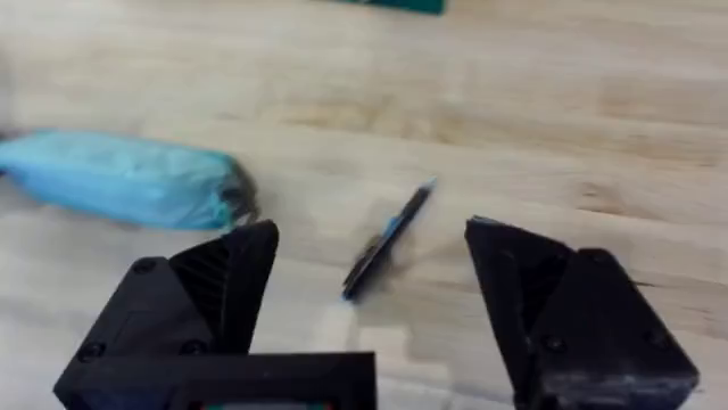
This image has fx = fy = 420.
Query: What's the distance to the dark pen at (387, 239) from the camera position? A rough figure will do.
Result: Roughly 385 mm
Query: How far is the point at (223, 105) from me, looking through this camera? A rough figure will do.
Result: Roughly 436 mm
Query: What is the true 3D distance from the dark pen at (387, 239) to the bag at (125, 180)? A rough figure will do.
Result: Roughly 227 mm
